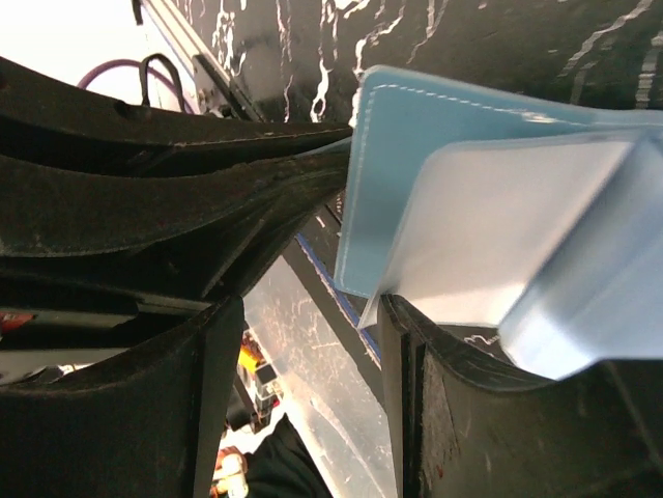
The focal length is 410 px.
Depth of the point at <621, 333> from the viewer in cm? 11.5 cm
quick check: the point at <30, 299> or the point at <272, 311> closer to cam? the point at <30, 299>
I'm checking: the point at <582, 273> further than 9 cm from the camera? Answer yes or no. yes
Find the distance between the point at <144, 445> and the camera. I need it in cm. 6.5 cm
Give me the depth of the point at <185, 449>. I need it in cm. 8.5 cm
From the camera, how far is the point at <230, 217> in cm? 13.5 cm
